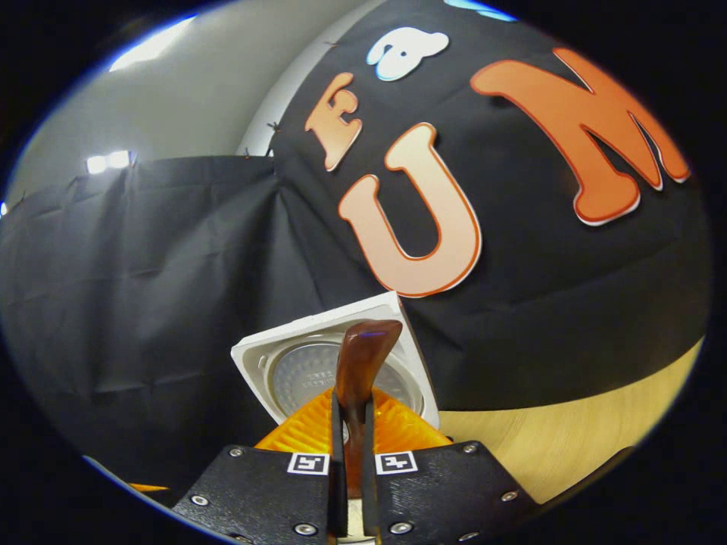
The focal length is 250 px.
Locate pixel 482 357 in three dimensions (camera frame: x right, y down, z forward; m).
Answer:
(0.187, 0.149, 0.328)

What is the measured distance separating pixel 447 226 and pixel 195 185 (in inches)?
31.31

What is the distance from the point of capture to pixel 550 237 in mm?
259

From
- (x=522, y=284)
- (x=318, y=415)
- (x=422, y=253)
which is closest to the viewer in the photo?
(x=318, y=415)

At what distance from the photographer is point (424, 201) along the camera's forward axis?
0.376 m

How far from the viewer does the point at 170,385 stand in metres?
0.512

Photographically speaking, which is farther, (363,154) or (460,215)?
(363,154)

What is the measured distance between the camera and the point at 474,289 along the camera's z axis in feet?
1.132

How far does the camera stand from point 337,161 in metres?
0.497

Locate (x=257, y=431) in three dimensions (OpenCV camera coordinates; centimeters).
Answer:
(-34.5, 60.3, 58.8)

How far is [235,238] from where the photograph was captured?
715mm

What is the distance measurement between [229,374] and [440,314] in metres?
0.738

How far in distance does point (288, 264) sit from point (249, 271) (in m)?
0.164

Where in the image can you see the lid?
(317, 356)

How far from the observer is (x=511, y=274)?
31.5 cm

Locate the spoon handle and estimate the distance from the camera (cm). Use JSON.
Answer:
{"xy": [362, 370], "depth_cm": 10.3}

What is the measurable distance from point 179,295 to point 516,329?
81.3 cm

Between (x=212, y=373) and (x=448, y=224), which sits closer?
(x=448, y=224)

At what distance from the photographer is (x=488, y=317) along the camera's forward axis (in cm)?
33.2
